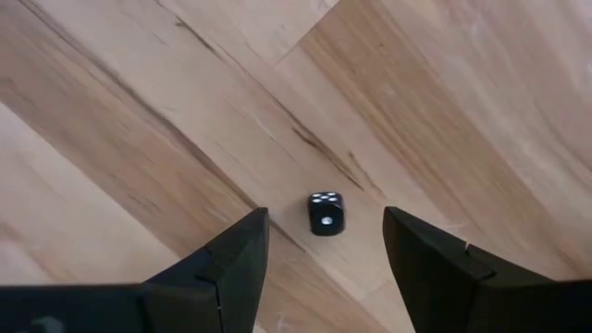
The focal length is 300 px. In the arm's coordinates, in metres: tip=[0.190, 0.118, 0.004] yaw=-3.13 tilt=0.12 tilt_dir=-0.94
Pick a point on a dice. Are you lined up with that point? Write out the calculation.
Dice: pixel (326, 202)
Spot straight below the gripper: (330, 208)
Offset right in the image ≈ -0.001 m
Offset up in the image ≈ 0.001 m
Image right, in the arm's axes = (cos(yaw), sin(yaw)) = (cos(-3.13), sin(-3.13)) = (-1.000, -0.012)
Image up, in the arm's axes = (-sin(yaw), cos(yaw)) = (0.012, -1.000)
Move = offset right * image right + offset up * image up = -0.001 * (-1.000, -0.012) + 0.001 * (0.012, -1.000) = (0.001, -0.001) m
New position = tip + move = (0.190, 0.118) + (0.001, -0.001) = (0.191, 0.117) m
Distance to move = sqrt(0.001^2 + (-0.001)^2) = 0.001 m
Lined up (within 0.02 m)? 0.001 < 0.02, so yes
